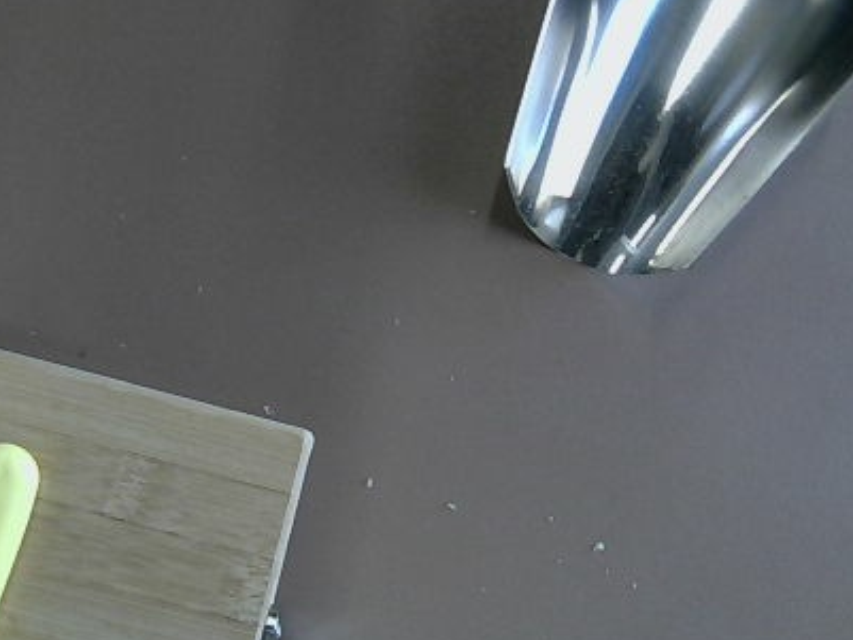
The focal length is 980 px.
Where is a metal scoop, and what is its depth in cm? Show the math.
Pixel: (711, 15)
Edges: (548, 16), (831, 101)
Apparent size = √((831 − 548)² + (101 − 16)²) = 295 px
Physical size ≈ 9.0 cm
Distance = focal length × physical size ÷ apparent size = 980 × 9.0 ÷ 295 = 29.9 cm
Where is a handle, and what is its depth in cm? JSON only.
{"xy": [3, 473], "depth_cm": 31.3}
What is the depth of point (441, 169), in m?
0.332
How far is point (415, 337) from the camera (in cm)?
33.4
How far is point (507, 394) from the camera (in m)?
0.335
